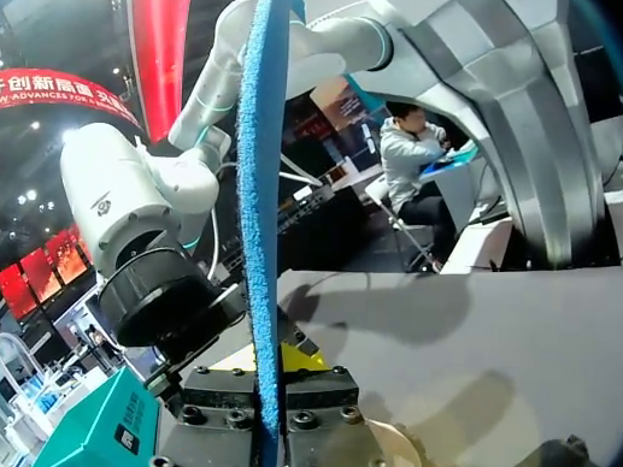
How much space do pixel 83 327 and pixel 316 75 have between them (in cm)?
656.7

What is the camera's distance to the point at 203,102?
40.2 cm

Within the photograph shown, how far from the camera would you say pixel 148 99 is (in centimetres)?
366.6

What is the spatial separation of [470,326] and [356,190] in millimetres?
3014

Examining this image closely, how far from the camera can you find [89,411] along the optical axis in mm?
367

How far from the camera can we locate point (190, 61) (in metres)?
3.988

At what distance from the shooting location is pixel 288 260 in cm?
241.8

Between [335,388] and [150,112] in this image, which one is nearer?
[335,388]

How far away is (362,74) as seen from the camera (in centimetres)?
48.8

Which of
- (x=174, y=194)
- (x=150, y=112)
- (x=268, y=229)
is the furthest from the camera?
(x=150, y=112)

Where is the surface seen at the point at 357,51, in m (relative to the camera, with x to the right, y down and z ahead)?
(0.090, -0.322, 0.361)

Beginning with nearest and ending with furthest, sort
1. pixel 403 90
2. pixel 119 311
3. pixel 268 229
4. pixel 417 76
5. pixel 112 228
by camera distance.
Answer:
pixel 268 229, pixel 119 311, pixel 112 228, pixel 417 76, pixel 403 90

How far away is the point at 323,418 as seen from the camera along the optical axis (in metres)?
0.063

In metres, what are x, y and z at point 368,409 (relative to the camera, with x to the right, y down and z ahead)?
(0.072, 0.199, 0.238)

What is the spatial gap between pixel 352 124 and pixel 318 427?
4739mm

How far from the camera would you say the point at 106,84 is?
2993mm

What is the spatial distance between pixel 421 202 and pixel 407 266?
2.257ft

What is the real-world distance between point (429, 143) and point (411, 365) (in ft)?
4.186

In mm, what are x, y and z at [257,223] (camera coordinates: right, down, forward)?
(-14, -3, 65)

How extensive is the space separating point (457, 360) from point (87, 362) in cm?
611.7

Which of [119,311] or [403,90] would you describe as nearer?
[119,311]

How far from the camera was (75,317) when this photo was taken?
3693mm

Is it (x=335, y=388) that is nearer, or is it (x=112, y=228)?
(x=335, y=388)
